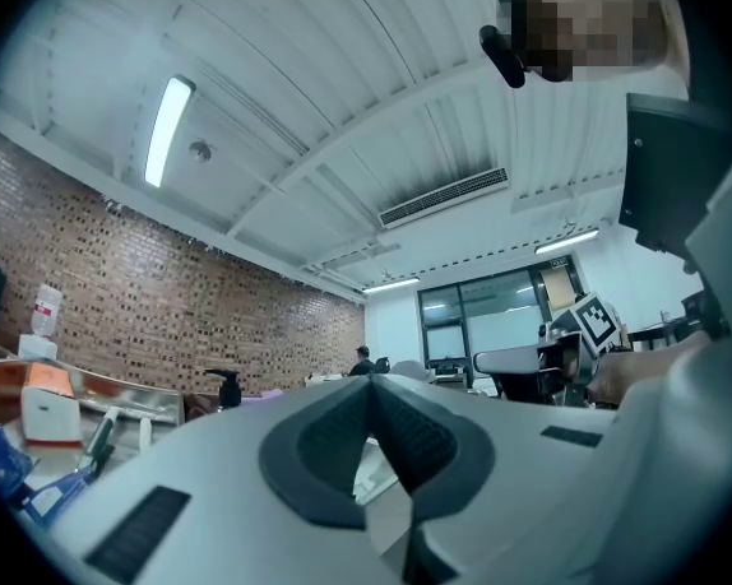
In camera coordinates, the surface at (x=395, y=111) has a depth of 1.257 m.
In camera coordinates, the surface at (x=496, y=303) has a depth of 4.037 m.
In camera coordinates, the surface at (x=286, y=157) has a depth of 1.967 m.
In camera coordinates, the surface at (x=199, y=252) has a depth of 2.466 m.
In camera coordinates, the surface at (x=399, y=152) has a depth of 1.855 m.
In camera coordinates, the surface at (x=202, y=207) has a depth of 2.475 m.
